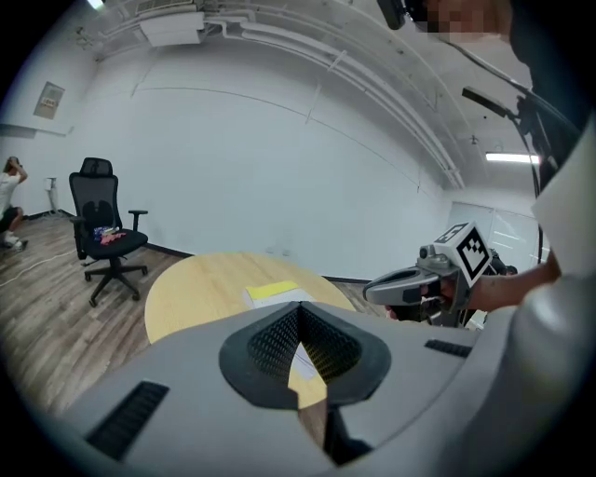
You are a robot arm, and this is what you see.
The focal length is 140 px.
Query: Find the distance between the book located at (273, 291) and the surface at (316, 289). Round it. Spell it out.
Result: eighteen centimetres
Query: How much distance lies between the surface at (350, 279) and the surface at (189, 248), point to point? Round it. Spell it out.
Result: two hundred forty-nine centimetres
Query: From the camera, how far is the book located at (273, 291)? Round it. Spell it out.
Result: thirty-eight centimetres
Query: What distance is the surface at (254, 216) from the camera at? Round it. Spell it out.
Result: one hundred sixty-three centimetres
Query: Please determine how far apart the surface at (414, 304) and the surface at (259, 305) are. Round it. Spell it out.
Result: thirty-one centimetres
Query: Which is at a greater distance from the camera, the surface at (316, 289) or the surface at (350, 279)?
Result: the surface at (350, 279)
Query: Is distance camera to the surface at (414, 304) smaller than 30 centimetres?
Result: yep
